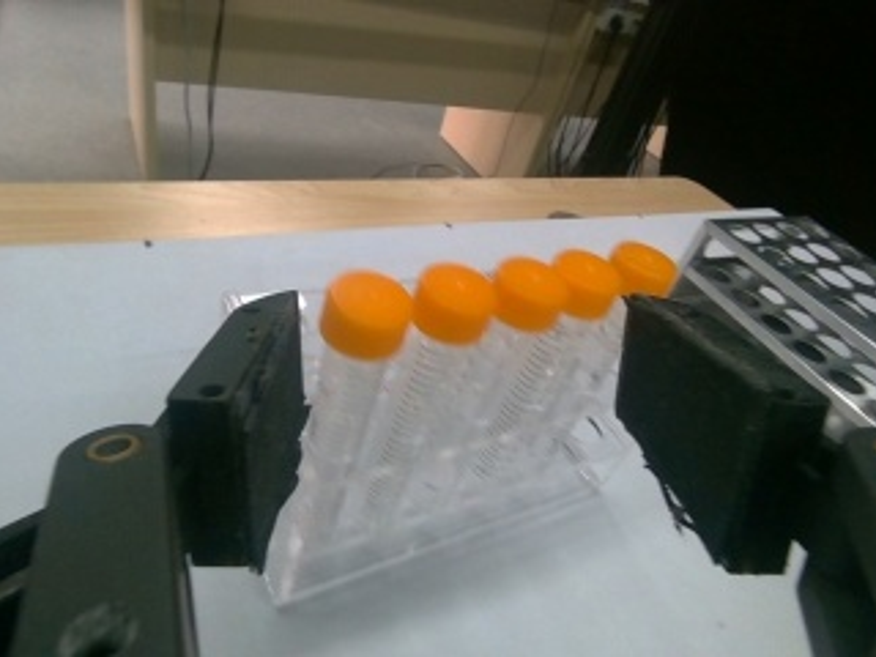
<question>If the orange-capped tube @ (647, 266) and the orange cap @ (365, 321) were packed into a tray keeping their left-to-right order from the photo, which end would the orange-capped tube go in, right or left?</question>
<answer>right</answer>
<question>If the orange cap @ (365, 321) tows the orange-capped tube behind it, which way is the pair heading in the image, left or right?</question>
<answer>left</answer>
